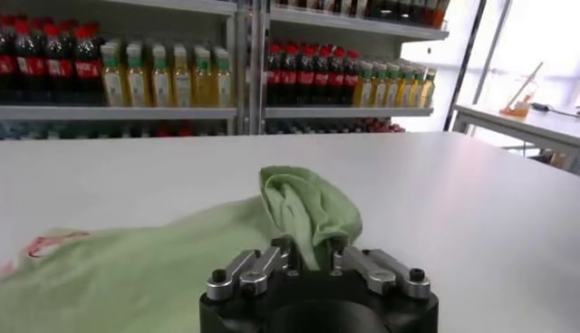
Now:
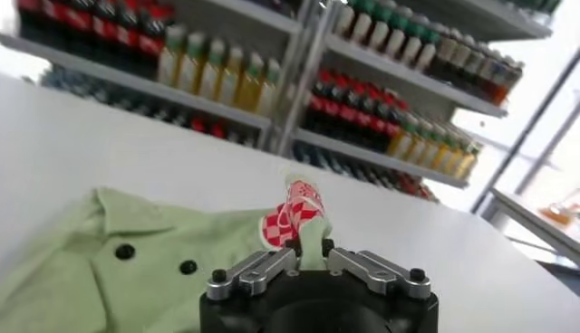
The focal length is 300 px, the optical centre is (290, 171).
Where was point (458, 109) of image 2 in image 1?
[404, 44]
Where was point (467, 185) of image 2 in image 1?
[432, 110]
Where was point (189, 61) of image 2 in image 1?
[135, 74]
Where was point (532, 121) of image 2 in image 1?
[472, 34]
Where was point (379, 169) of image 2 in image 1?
[350, 123]
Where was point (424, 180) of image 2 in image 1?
[393, 119]
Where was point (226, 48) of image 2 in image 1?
[167, 49]
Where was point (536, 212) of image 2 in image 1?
[498, 114]
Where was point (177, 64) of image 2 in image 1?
[124, 81]
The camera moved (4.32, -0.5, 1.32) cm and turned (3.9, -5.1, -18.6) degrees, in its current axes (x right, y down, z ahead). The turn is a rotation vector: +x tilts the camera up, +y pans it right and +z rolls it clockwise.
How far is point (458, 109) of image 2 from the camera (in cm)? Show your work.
Match in image 1: (404, 44)
Lens distortion: small
Without the rotation = (404, 44) rotated by (-3.9, 5.1, 18.6) degrees = (465, 110)
Parallax in x = 465 - 458 = 7 px, too small to triangulate
Depth by eye: about 162.2 cm
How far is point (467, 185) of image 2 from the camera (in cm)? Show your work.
Match in image 1: (432, 110)
Lens distortion: small
Without the rotation = (432, 110) rotated by (-3.9, 5.1, 18.6) degrees = (474, 183)
Parallax in x = 474 - 467 = 7 px, too small to triangulate
Depth by eye: about 140.4 cm
